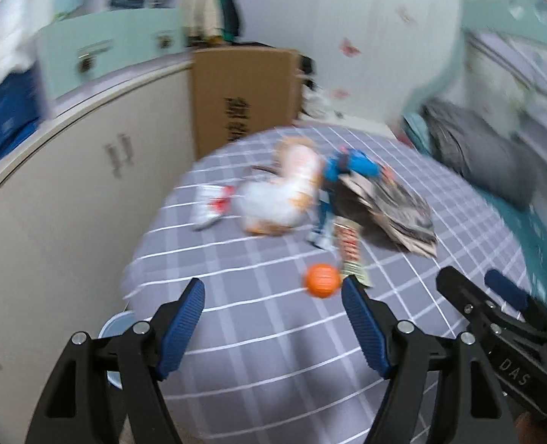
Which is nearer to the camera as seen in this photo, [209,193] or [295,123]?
[209,193]

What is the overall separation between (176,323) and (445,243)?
309 mm

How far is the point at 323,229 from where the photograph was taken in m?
0.231

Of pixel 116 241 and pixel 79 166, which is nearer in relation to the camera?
pixel 79 166

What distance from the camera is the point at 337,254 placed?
0.737 feet

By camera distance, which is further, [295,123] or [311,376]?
[295,123]

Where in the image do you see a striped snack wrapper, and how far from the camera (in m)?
(350, 247), 0.219 m

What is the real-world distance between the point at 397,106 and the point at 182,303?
1.812 meters

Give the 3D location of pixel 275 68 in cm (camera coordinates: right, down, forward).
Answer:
(1.0, -61.3, 78.5)

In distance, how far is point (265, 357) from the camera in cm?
15.1

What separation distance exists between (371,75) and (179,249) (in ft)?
5.452

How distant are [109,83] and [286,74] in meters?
0.677

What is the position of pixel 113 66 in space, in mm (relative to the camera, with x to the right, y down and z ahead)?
(-543, -528, 519)

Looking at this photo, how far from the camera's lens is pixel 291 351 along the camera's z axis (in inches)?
6.13

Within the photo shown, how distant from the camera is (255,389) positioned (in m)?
0.133

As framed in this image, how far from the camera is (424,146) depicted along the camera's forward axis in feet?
3.825

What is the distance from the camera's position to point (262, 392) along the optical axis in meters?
0.132

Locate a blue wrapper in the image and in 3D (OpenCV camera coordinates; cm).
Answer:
(350, 164), at (8.7, -6.5, 24.9)

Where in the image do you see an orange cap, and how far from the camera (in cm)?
(322, 280), 18.9 cm

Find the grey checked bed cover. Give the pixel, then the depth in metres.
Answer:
(270, 346), 0.158 metres

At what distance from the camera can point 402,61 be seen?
1132 millimetres

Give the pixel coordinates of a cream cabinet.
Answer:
(62, 194)
